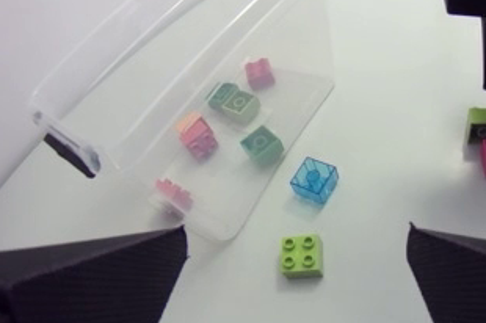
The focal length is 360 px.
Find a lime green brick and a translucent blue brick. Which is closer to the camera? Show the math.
Lime green brick: at (301, 264), depth: about 27.2 cm
Translucent blue brick: at (315, 179), depth: about 31.6 cm
Compare the depths: 27.2 < 31.6
Answer: lime green brick
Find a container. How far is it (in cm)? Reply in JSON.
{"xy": [110, 110], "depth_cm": 33.0}
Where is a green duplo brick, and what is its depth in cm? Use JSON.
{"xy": [264, 146], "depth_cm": 32.5}
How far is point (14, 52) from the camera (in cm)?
45.5
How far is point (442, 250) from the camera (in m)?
0.084
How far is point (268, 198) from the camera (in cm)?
34.3
